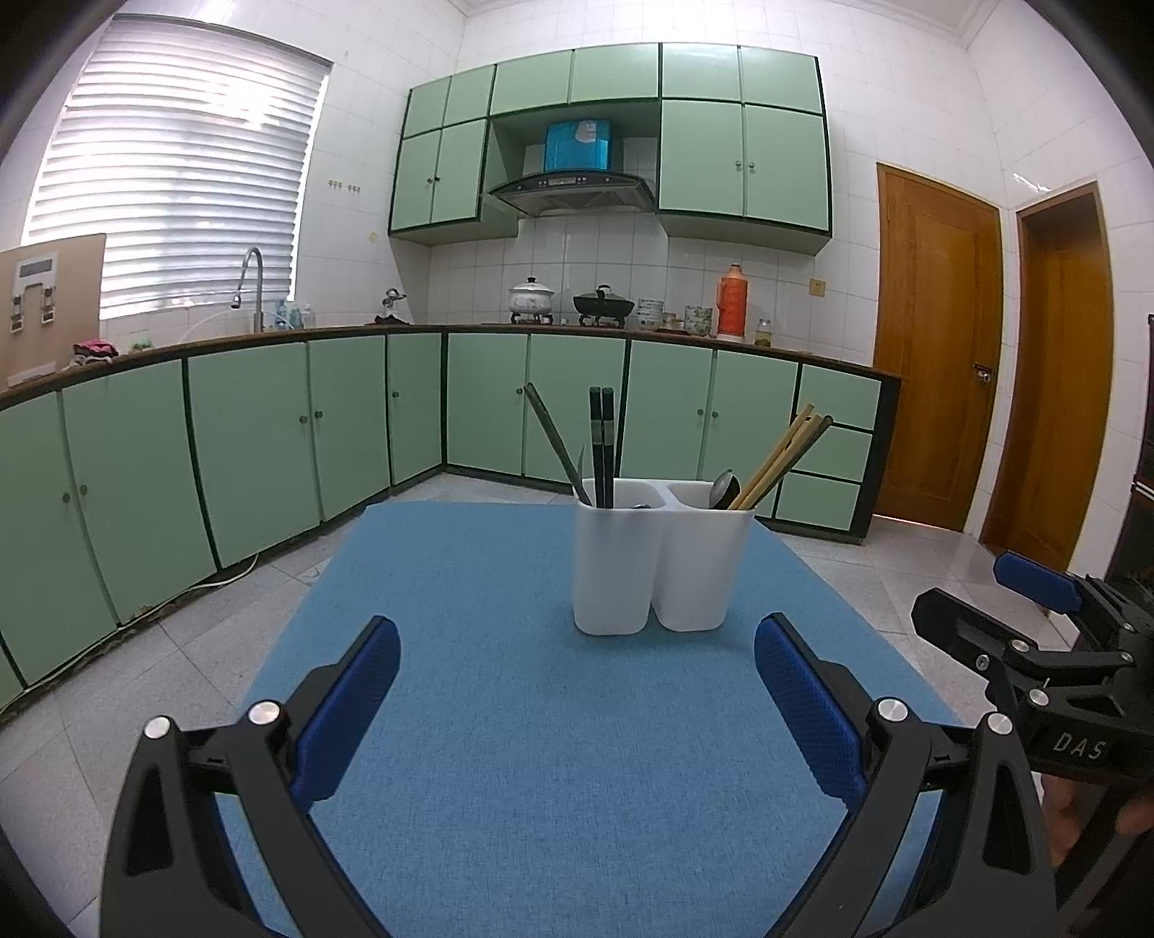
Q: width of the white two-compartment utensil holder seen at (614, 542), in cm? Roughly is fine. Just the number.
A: 7
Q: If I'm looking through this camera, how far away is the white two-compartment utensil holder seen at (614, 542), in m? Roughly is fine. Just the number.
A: 0.33
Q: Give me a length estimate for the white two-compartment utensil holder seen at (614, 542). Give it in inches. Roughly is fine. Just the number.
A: 5
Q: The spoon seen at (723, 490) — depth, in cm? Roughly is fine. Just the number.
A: 38
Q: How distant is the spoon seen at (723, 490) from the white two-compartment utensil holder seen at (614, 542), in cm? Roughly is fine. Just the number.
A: 12
